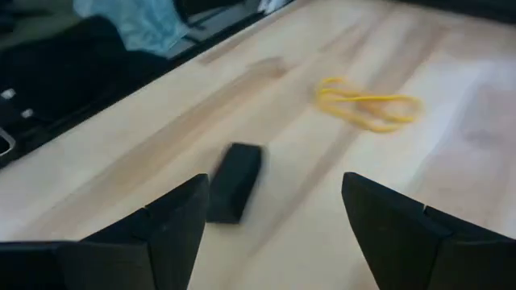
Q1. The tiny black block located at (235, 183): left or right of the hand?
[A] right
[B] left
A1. [B]

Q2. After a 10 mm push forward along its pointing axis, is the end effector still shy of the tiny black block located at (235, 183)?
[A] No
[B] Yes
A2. [B]

